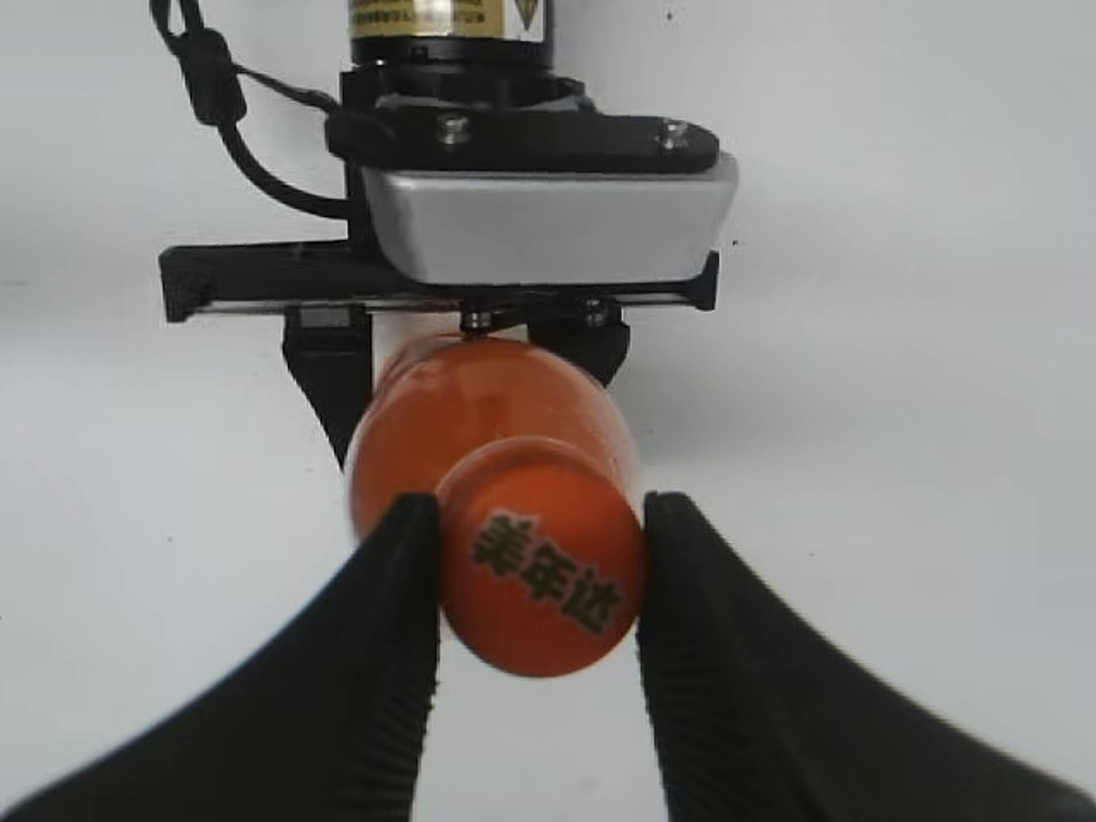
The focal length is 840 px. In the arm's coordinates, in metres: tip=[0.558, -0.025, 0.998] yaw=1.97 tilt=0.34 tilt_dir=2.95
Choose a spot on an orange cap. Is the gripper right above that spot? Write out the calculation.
Orange cap: pixel (543, 579)
Going straight down, the gripper lands at: (543, 557)
Gap right in the picture ≈ -0.003 m
Gap up in the picture ≈ 0.002 m
Picture right, in the arm's axes = (cos(yaw), sin(yaw)) = (cos(1.97), sin(1.97)) = (-0.389, 0.921)
Picture up, in the arm's axes = (-sin(yaw), cos(yaw)) = (-0.921, -0.389)
Move = gap right × picture right + gap up × picture up = -0.003 × (-0.389, 0.921) + 0.002 × (-0.921, -0.389) = (-0.001, -0.004) m
New position = tip + move = (0.558, -0.025) + (-0.001, -0.004) = (0.557, -0.029) m
Length of the move = √((-0.001)² + (-0.004)²) = 0.004 m
Lined up (within 0.02 m)? 0.004 < 0.02, so yes
